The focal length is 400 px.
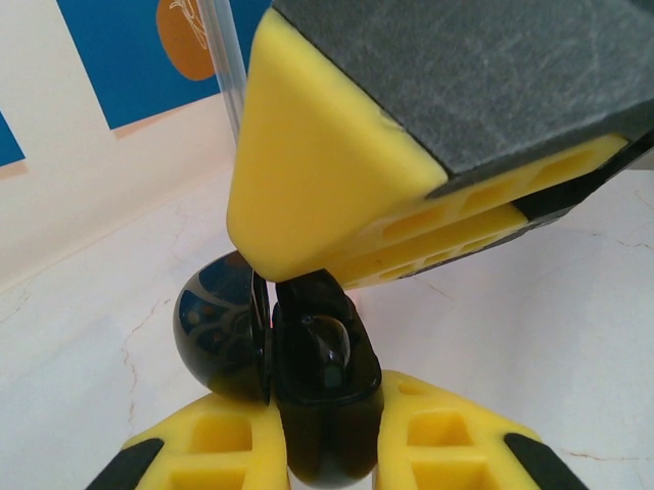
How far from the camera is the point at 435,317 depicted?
0.325 m

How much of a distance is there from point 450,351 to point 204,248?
0.320 meters

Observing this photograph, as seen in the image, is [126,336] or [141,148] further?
[141,148]

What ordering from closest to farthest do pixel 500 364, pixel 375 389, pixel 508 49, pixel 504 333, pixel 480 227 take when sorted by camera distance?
pixel 508 49 < pixel 375 389 < pixel 480 227 < pixel 500 364 < pixel 504 333

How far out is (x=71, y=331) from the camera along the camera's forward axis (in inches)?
15.13

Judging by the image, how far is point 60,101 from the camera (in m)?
0.533

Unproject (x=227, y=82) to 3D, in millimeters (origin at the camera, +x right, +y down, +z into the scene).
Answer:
(-195, -312, 776)

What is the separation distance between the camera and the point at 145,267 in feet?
1.550

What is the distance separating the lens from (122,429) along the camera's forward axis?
0.275 meters

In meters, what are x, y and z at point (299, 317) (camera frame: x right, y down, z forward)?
(-0.005, 0.014, 0.077)

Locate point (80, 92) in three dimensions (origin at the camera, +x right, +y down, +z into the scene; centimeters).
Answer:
(-34.5, -20.9, 55.3)

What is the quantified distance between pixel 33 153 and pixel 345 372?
0.599 m

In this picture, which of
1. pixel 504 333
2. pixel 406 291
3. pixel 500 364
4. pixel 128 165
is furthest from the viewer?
pixel 128 165

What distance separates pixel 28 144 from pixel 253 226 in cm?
58.6

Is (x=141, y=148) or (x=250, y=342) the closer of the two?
(x=250, y=342)

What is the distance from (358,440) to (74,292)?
1.561 feet

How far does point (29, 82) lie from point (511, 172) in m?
0.631

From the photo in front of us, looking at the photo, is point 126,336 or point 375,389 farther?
point 126,336

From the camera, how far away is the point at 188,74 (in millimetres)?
708

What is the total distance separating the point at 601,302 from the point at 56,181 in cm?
63.9

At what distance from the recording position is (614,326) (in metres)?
0.288

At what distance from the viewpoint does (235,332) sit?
2.62 inches

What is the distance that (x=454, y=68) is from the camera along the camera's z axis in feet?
0.160
